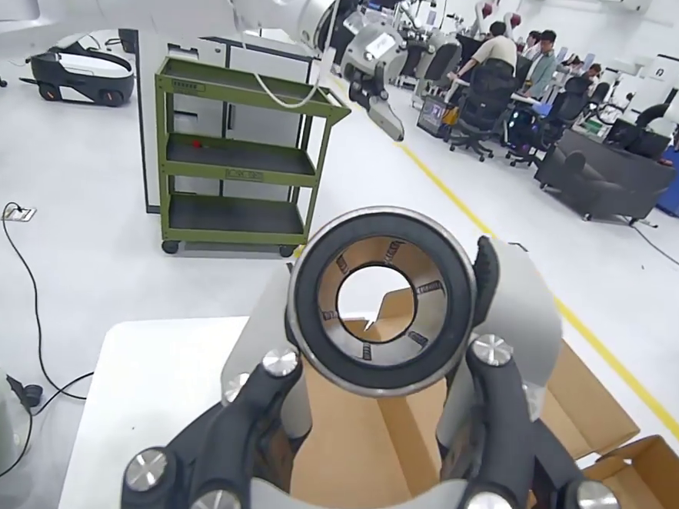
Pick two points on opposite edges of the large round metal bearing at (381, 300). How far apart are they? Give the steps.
Physical span: about 5.0 cm
Edge pixels: (365, 395), (397, 208)
Apparent span = sqrt((397 - 365)^2 + (395 - 208)^2) = 190 px
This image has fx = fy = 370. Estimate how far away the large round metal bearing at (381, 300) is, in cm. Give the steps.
Depth = focal length * physical span / apparent span = 370 * 5.0 / 190 = 9.7 cm
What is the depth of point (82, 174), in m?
1.927
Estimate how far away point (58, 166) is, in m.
1.934
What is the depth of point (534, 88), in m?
3.815
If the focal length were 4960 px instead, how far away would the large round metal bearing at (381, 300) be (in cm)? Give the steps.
Depth = focal length * physical span / apparent span = 4960 * 5.0 / 190 = 130.5 cm
